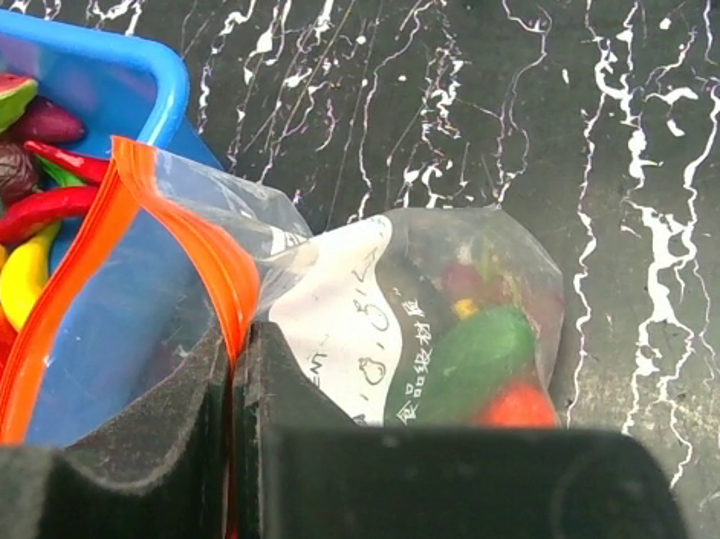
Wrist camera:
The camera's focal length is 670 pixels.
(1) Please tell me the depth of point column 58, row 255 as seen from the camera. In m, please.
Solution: About 0.495m.
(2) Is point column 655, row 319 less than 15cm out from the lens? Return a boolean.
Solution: False
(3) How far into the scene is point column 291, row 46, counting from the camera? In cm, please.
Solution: It's about 49.0cm away.
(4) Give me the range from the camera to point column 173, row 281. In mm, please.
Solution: 185mm or so.
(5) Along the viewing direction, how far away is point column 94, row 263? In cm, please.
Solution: Roughly 18.7cm from the viewpoint.
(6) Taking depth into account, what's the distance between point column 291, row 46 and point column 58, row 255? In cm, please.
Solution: approx 24.2cm
